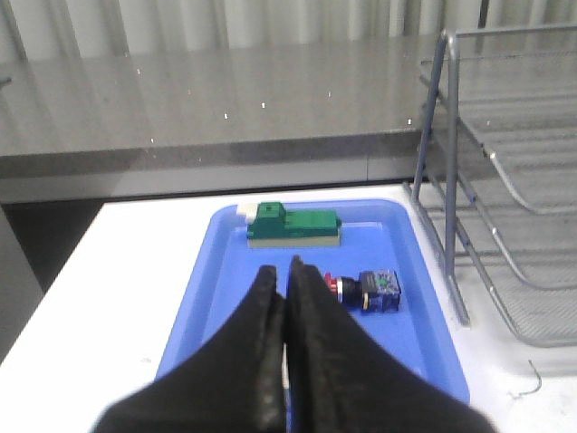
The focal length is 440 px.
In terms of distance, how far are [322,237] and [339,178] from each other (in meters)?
0.159

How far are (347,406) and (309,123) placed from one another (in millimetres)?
646

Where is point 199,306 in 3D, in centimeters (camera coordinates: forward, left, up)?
(47.8, 9.4, -9.5)

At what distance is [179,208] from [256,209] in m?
0.167

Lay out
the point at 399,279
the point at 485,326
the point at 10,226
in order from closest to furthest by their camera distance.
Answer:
the point at 485,326, the point at 399,279, the point at 10,226

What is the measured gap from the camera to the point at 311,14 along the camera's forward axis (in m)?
1.157

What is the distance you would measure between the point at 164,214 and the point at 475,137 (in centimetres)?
45.4

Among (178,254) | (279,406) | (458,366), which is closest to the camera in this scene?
(279,406)

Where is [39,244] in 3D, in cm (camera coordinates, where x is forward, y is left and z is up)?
(76.6, 42.4, -4.6)

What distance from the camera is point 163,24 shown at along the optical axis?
1.156 m

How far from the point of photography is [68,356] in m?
0.464

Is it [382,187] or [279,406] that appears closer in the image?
[279,406]

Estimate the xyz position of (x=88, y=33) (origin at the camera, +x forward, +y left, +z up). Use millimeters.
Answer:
(1151, 523, 479)

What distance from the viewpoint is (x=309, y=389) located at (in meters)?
0.077

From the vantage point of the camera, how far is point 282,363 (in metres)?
0.084

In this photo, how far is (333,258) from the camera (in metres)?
0.552

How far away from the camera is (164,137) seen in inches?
26.82

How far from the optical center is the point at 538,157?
16.40 inches

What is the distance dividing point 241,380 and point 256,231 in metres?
0.499

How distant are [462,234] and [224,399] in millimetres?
441

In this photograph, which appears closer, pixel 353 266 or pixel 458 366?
pixel 458 366

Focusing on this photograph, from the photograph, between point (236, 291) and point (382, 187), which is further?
point (382, 187)

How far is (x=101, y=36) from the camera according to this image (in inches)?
45.80
